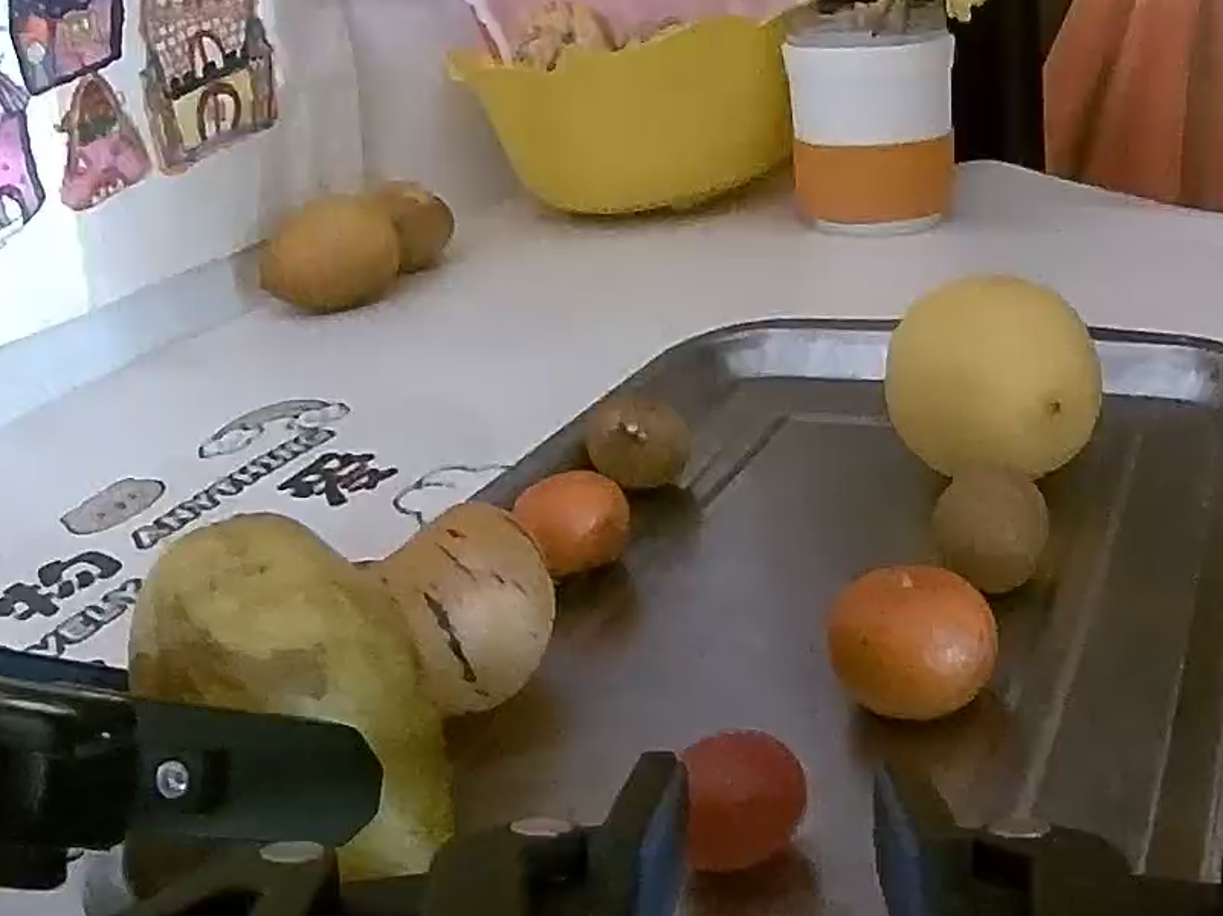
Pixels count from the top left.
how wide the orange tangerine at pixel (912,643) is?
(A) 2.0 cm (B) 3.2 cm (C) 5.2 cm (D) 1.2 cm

B

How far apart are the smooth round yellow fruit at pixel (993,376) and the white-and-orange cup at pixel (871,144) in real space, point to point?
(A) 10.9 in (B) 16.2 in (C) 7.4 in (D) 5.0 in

A

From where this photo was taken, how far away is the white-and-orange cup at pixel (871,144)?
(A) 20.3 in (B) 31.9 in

A

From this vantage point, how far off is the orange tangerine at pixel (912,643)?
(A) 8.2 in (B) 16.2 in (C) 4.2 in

A

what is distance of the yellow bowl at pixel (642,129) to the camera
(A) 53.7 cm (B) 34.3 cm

A

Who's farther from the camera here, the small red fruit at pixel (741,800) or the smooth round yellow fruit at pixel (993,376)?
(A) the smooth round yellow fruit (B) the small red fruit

A

